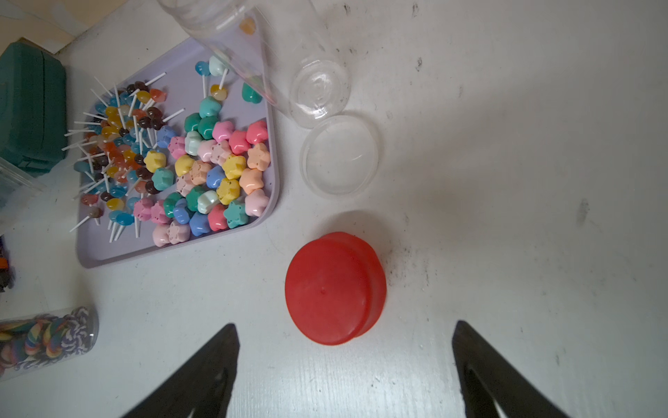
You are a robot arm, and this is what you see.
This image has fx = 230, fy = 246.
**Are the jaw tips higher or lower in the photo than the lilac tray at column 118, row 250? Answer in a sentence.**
In the photo, the jaw tips appear lower than the lilac tray at column 118, row 250.

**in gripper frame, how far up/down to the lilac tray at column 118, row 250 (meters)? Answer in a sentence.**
The TCP, moving up or down in the gripper frame to center on the lilac tray at column 118, row 250, needs to go 0.085 m down.

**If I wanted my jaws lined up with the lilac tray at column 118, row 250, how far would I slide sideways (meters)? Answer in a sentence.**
The sideways correction needed to align the end effector with the lilac tray is 0.271 m to the left.

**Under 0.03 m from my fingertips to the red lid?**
Nope

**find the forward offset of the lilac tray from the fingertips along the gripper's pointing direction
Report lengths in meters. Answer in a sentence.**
The remaining forward travel before the fingers are even with the lilac tray is 0.166 m.

